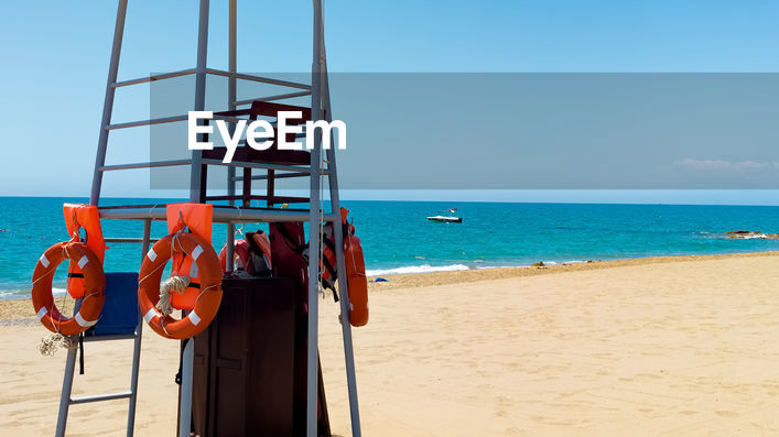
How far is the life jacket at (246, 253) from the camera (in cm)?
533.2
